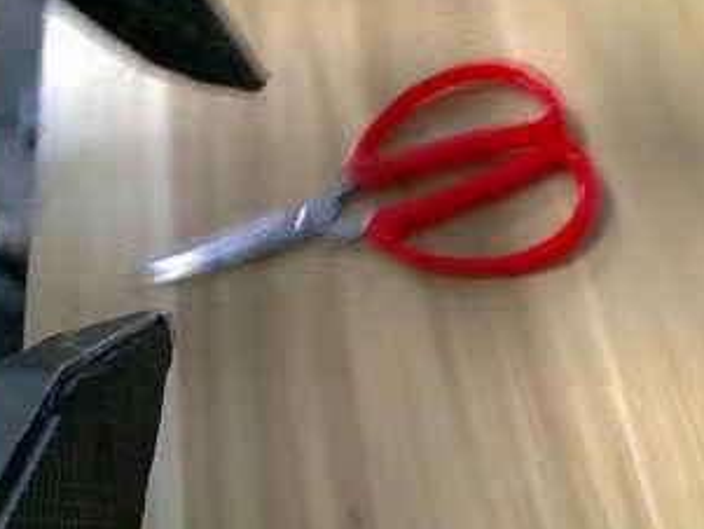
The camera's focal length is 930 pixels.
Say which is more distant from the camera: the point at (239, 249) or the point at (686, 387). point at (239, 249)
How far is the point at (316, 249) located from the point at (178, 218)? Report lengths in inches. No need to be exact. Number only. 2
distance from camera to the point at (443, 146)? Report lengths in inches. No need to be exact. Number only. 13
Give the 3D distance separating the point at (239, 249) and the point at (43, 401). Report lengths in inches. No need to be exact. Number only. 10
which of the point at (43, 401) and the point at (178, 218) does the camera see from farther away point at (178, 218)
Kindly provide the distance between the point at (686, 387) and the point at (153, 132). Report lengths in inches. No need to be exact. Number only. 9
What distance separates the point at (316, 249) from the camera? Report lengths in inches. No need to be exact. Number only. 13
